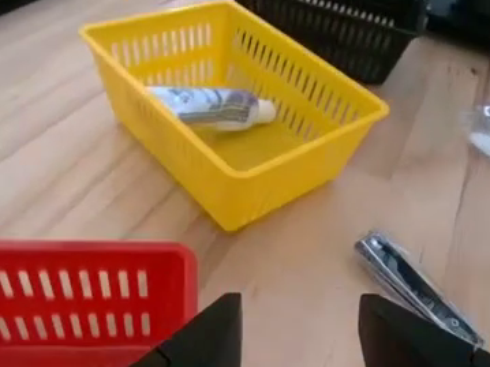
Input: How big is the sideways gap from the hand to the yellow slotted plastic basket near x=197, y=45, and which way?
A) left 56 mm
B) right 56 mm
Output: A
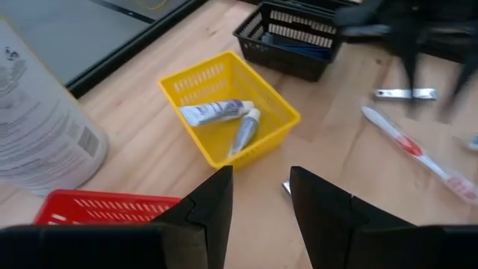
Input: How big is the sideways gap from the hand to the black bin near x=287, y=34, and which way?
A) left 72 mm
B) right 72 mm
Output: B
